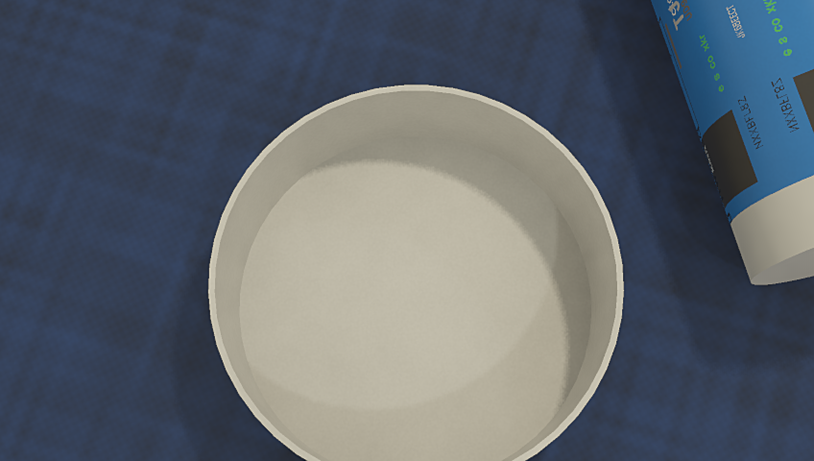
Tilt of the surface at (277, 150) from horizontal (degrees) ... 88
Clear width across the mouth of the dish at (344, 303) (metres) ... 0.10
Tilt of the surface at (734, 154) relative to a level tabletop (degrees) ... 72
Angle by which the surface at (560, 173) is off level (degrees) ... 88
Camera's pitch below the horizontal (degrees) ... 75
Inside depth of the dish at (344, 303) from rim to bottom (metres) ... 0.03
